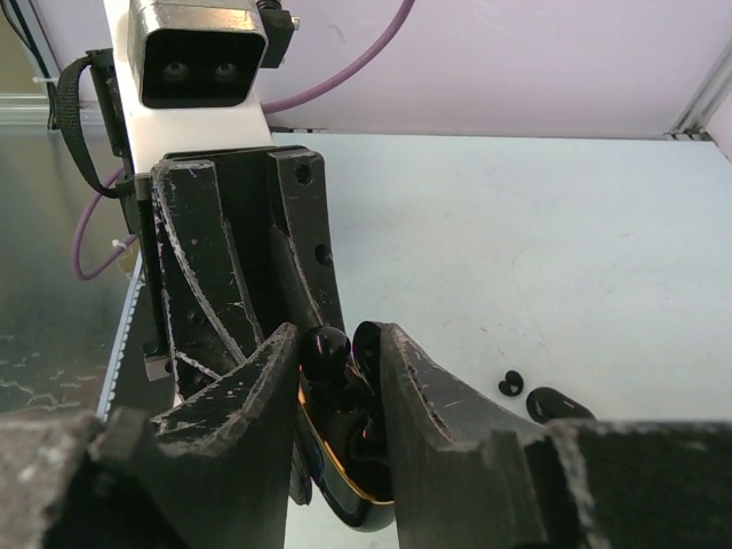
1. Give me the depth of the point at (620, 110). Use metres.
0.845 m
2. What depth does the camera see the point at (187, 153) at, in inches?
7.5 in
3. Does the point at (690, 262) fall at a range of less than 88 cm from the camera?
yes
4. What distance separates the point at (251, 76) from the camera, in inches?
7.3 in
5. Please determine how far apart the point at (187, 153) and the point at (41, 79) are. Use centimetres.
66.7 cm
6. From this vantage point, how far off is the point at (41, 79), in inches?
26.6 in
